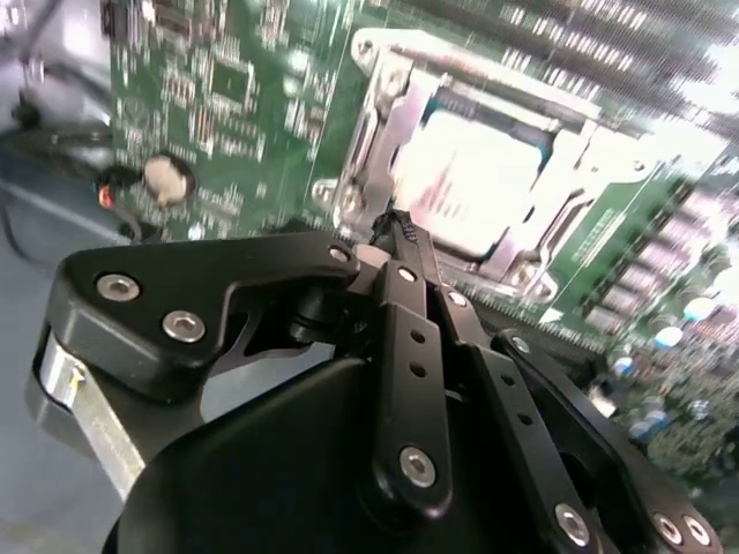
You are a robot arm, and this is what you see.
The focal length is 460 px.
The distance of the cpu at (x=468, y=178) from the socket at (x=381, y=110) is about 3.7 centimetres.
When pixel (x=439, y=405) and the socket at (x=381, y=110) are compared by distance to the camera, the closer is pixel (x=439, y=405).
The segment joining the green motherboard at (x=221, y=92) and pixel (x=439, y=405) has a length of 14.7 centimetres.
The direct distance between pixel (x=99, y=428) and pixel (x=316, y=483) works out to 3.5 centimetres.
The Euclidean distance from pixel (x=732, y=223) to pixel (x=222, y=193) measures 18.9 centimetres.
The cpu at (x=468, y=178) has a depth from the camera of 15.5 centimetres.
